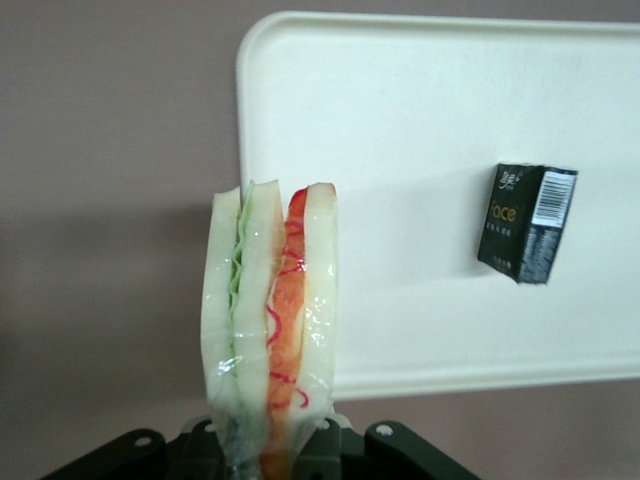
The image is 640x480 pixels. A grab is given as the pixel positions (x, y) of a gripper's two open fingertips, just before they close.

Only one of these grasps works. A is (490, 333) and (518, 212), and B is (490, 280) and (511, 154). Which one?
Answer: B

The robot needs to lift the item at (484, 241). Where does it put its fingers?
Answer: [[498, 281], [538, 156]]

